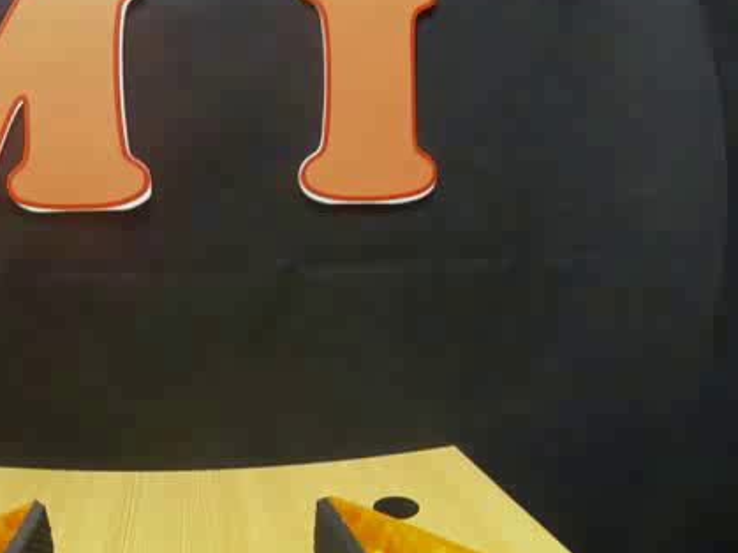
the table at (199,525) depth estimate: 559 mm
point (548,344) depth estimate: 792 mm
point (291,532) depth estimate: 568 mm
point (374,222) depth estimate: 656 mm
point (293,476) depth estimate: 694 mm
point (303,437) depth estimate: 717 mm
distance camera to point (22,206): 510 mm
